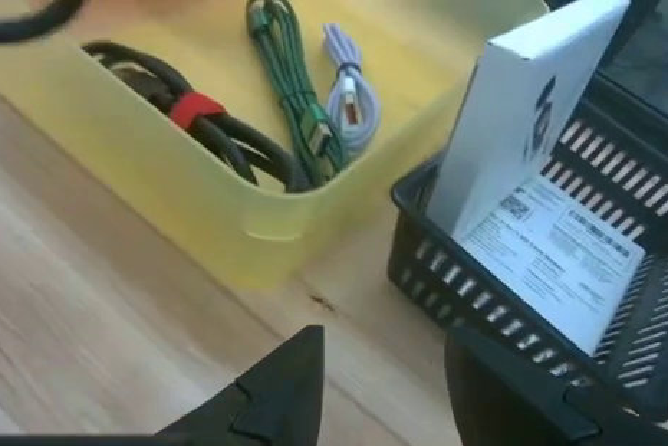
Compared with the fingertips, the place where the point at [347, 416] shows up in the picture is lower.
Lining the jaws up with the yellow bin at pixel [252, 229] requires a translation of 3.8cm left and 1.5cm up.
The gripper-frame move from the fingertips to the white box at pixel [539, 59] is 5.0cm right, 6.4cm up and 6.1cm forward.
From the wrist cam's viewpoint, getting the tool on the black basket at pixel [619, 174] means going up.
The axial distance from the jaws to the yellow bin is 4.0cm.
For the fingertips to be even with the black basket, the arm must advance 15.4cm.
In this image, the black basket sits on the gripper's right.
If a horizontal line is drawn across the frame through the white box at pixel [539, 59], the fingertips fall below it.
